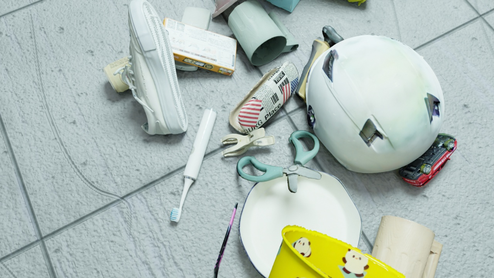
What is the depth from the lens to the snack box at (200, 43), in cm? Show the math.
Opposite edges: (163, 24), (236, 46)
True size parallel to the image plane ≈ 15.3 cm
Apparent size = √((236 − 163)² + (46 − 24)²) = 76 px
Focal length ≈ 350 px
Distance from the camera = focal length × true size / apparent size = 350 × 15.3 / 76 = 70.5 cm
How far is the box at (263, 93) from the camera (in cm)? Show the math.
Opposite edges: (295, 66), (235, 129)
True size parallel to the image plane ≈ 16.4 cm
Apparent size = √((295 − 235)² + (129 − 66)²) = 87 px
Distance from the camera = focal length × true size / apparent size = 350 × 16.4 / 87 = 66.0 cm
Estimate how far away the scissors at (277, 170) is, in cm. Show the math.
Opposite edges: (239, 176), (317, 137)
True size parallel to the image plane ≈ 15.4 cm
Apparent size = √((317 − 239)² + (176 − 137)²) = 87 px
Distance from the camera = focal length × true size / apparent size = 350 × 15.4 / 87 = 62.0 cm
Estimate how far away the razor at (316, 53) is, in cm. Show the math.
Opposite edges: (335, 29), (295, 93)
True size parallel to the image plane ≈ 15.0 cm
Apparent size = √((335 − 295)² + (93 − 29)²) = 75 px
Distance from the camera = focal length × true size / apparent size = 350 × 15.0 / 75 = 70.0 cm
